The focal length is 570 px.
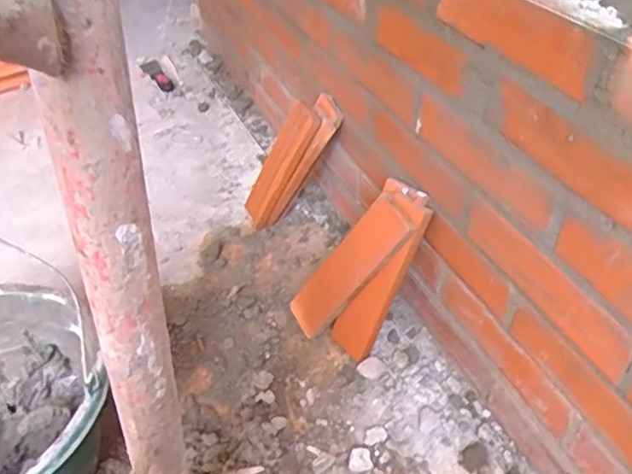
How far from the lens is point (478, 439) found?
0.698 metres

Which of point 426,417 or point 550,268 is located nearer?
point 550,268

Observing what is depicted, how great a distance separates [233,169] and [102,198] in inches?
34.35

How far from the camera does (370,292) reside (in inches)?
29.46

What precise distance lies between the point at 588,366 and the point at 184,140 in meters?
0.939

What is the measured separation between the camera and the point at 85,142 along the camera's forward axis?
25.9 centimetres

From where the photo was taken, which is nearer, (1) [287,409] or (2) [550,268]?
(2) [550,268]

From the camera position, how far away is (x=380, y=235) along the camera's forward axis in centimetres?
71.6

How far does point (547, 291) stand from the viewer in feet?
1.840

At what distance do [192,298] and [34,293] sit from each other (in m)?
0.260

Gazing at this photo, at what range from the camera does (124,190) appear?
0.925 ft

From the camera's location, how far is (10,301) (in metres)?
0.640

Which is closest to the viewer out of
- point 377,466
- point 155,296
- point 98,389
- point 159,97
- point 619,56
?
point 155,296

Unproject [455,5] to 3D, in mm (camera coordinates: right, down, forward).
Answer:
(143, -237, 588)

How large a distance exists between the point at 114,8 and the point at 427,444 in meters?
0.600

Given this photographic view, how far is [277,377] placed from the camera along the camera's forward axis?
760mm

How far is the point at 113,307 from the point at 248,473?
1.314ft

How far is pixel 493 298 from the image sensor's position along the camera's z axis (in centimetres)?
65.2

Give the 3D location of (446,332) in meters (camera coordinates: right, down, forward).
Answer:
(0.180, 0.132, 0.794)

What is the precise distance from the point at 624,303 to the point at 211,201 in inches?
29.54

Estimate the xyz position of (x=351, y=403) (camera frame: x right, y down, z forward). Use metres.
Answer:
(0.045, 0.213, 0.735)

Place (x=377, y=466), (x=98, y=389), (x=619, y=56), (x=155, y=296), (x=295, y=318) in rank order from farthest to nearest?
(x=295, y=318) > (x=377, y=466) > (x=98, y=389) > (x=619, y=56) > (x=155, y=296)
